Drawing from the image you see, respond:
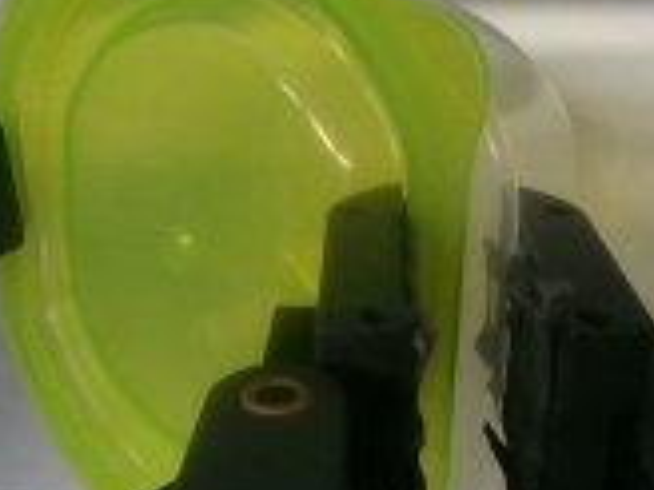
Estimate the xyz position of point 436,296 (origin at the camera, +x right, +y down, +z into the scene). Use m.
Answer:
(0.013, 0.006, 0.098)

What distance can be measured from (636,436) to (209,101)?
0.254ft

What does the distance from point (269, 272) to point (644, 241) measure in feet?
0.255

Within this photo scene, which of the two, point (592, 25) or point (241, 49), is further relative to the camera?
point (592, 25)

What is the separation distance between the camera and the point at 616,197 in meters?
0.167

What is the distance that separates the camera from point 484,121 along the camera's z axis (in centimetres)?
9.4

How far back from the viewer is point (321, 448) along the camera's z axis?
0.220ft

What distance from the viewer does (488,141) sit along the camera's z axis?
95mm

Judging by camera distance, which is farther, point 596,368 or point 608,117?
point 608,117

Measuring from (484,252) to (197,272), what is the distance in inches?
2.09

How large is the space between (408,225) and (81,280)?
0.080 meters

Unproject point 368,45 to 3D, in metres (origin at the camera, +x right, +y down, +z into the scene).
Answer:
(0.005, -0.023, 0.098)

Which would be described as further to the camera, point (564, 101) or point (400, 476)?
point (564, 101)

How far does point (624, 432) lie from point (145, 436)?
10.1 cm

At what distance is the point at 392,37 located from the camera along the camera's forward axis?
97 millimetres

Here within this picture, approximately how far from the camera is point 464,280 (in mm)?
97

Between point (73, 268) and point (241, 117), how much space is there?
5.4cm

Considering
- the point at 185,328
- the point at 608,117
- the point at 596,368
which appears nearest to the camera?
the point at 596,368

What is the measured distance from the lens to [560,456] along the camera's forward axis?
78mm

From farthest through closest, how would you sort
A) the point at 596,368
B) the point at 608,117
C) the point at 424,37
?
the point at 608,117 > the point at 424,37 > the point at 596,368

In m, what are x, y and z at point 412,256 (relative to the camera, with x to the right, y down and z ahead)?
(0.010, 0.001, 0.095)

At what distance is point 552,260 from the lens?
0.290 feet

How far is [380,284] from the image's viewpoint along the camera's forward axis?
85 mm
